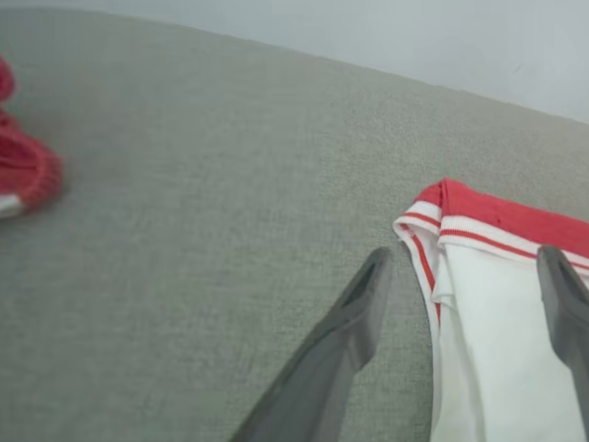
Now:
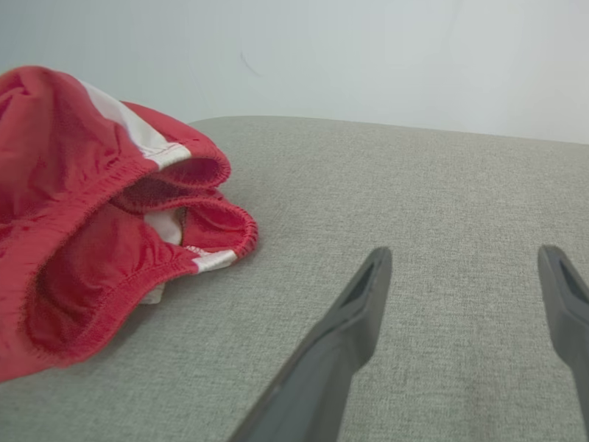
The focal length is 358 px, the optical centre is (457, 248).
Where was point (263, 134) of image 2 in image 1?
[96, 36]
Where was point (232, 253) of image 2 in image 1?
[16, 199]
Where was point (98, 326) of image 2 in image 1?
out of view
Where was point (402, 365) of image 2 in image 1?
[247, 349]
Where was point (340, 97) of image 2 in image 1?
[218, 1]
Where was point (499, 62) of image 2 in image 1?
out of view
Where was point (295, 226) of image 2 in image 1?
[121, 165]
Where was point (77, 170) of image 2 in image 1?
out of view
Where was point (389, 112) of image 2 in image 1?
[283, 30]
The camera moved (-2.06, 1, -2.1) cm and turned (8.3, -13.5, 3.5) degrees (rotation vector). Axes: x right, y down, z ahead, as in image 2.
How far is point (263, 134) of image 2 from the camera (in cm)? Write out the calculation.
Same point in image 1: (96, 36)
Lens distortion: too large to triangulate
Depth by eye: about 36.9 cm
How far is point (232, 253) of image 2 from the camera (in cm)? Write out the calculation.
Same point in image 1: (16, 199)
Lens distortion: too large to triangulate
Depth by eye: about 19.6 cm
